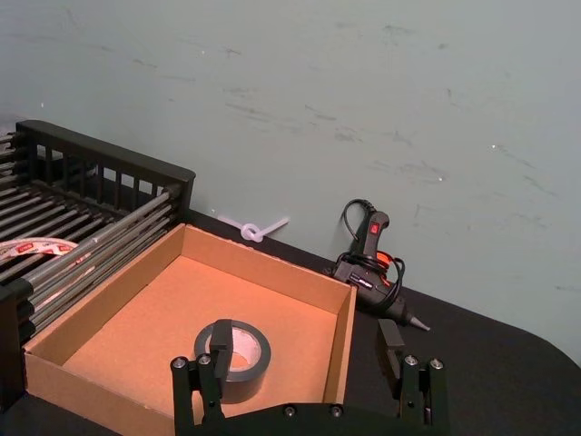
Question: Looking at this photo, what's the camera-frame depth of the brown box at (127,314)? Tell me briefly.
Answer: It's about 30.7 centimeters away.

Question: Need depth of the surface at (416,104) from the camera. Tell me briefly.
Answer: 37.8 centimeters, roughly.

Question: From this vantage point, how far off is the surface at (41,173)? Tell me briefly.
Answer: Around 42.9 centimeters.

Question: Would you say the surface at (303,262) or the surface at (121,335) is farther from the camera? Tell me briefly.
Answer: It would be the surface at (303,262).

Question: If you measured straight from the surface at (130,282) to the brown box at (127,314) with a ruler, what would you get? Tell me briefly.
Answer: About 2.8 centimeters, straight-line.

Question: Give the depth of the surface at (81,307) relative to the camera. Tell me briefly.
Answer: Looks like 25.4 centimeters.

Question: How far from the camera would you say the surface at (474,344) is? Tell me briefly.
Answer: The depth is 39.6 centimeters.

